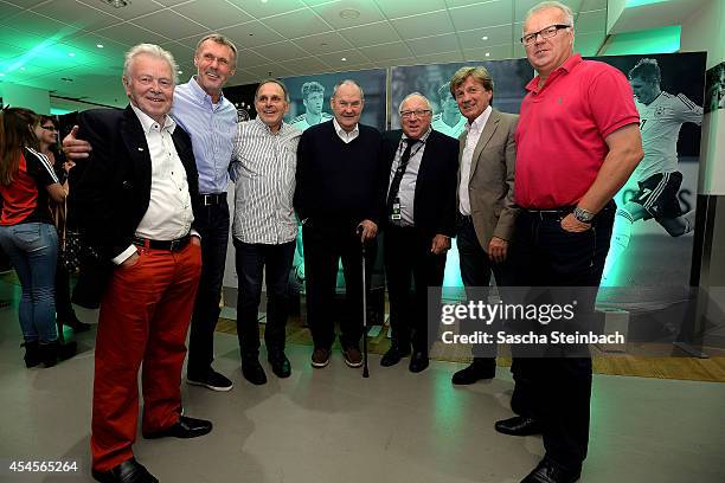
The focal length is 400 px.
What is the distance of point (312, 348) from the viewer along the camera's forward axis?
3.12 metres

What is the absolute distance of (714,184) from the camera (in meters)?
3.01

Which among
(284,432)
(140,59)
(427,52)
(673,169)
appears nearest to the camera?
(140,59)

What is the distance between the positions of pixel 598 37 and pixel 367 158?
6678 mm

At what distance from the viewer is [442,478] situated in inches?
66.6

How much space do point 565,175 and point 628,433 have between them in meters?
1.40

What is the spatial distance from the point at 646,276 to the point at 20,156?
4.60 meters

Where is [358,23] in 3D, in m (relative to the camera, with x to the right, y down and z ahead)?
(-0.07, -3.48, 6.39)

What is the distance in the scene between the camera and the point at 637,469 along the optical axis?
5.75ft

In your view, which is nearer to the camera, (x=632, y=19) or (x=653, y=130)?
(x=653, y=130)

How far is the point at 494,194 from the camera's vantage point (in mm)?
2260

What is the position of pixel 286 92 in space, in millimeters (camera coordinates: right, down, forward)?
(-467, -908, 2453)

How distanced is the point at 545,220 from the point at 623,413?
1.35 meters

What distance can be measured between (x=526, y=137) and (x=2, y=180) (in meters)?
3.02

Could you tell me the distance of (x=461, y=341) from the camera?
324cm

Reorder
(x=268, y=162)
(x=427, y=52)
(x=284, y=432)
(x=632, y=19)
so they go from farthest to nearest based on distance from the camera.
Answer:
1. (x=427, y=52)
2. (x=632, y=19)
3. (x=268, y=162)
4. (x=284, y=432)

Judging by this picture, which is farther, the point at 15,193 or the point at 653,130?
the point at 653,130

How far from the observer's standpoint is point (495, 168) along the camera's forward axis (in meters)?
2.25

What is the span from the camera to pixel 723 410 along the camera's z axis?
223 centimetres

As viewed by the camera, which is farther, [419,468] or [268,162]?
[268,162]

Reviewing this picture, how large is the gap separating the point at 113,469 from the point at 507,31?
24.7 feet

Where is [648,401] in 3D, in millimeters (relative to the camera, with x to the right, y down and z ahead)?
(1648, 925, 2314)

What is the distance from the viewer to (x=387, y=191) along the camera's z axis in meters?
2.68
